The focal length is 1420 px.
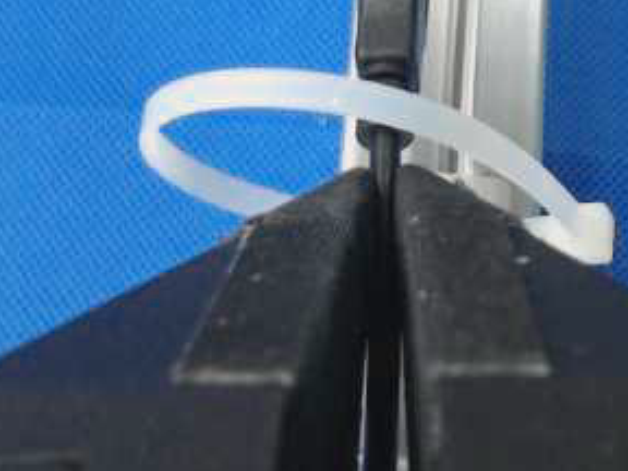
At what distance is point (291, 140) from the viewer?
23.9 centimetres

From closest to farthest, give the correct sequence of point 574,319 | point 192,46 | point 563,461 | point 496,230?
point 563,461 → point 574,319 → point 496,230 → point 192,46

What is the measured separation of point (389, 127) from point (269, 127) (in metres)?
0.08

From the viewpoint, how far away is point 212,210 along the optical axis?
235mm

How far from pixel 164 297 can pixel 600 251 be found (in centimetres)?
10.0

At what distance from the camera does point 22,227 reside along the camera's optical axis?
0.773 feet

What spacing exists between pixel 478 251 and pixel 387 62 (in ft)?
0.17

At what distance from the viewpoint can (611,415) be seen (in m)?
0.08

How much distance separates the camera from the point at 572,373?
0.08 m

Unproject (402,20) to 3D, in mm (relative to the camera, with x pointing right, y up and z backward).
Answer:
(10, 25, -161)

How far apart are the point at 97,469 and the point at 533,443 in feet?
0.07

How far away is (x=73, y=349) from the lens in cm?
9.0

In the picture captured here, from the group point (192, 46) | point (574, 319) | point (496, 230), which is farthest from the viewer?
point (192, 46)

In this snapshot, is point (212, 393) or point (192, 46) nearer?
point (212, 393)

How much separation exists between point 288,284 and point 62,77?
0.483ft

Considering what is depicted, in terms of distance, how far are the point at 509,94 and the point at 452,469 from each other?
0.14m

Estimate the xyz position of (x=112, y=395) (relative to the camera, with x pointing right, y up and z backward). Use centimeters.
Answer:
(-1.1, -0.9, -8.1)

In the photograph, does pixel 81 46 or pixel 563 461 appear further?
pixel 81 46

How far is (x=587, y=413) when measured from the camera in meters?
0.08

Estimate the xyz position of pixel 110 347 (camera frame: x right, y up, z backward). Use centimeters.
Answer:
(-1.3, -0.7, -9.0)

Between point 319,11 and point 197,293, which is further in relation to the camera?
point 319,11

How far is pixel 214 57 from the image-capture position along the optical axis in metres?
0.24

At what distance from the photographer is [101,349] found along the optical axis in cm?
9.0
